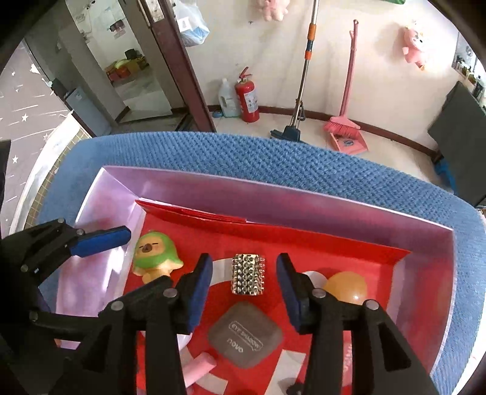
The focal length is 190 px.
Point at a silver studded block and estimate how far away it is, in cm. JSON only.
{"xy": [248, 266], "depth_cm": 13.1}
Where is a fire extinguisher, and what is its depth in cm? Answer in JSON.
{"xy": [245, 88], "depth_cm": 97.0}
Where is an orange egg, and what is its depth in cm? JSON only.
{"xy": [348, 287], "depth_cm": 11.2}
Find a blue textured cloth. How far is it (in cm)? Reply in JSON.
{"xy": [302, 166], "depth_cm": 18.5}
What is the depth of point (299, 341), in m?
0.120
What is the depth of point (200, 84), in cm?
113.2
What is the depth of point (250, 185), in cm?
10.8
